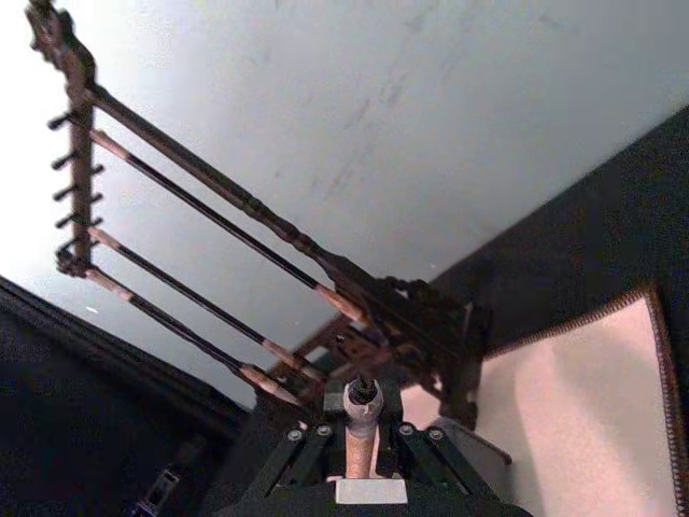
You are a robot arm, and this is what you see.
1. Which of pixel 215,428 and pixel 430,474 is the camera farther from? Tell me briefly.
Probably pixel 215,428.
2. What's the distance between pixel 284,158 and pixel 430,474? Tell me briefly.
38.8cm or so.
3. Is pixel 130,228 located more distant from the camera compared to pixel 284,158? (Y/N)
Y
